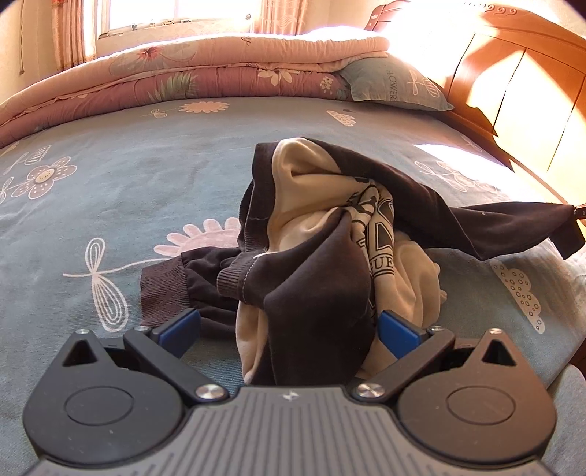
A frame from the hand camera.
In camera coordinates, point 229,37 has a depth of 27.0 inches.
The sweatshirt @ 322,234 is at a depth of 6.4 inches.
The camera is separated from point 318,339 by 6.1 inches.
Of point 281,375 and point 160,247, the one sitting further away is point 160,247.
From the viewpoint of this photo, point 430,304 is 8.5 inches away.
